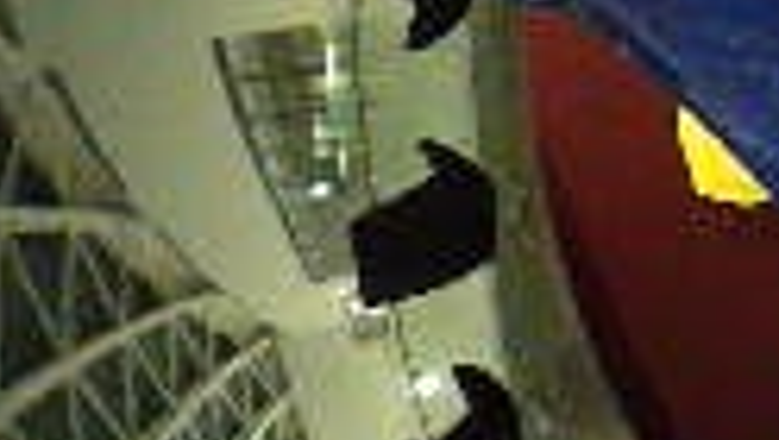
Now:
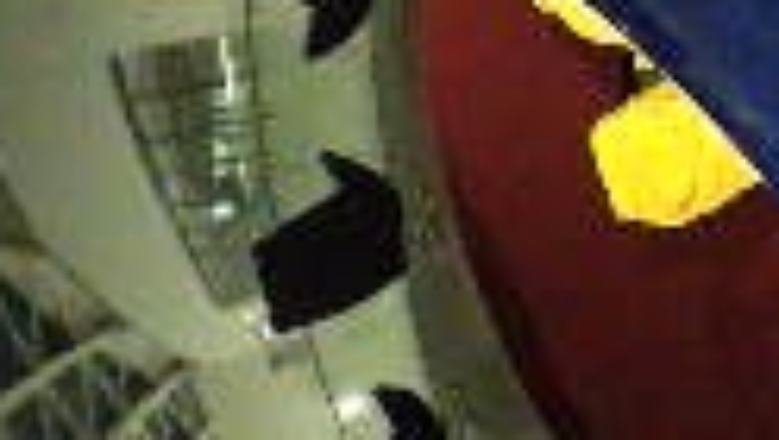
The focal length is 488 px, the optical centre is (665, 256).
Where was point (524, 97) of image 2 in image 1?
[618, 94]
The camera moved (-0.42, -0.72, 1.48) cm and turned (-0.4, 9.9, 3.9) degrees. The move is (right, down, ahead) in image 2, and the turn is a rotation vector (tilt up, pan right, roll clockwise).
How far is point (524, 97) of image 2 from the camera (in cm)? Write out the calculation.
In image 1: (618, 94)
Lens distortion: too large to triangulate
Estimated depth ≈ 34.4 cm
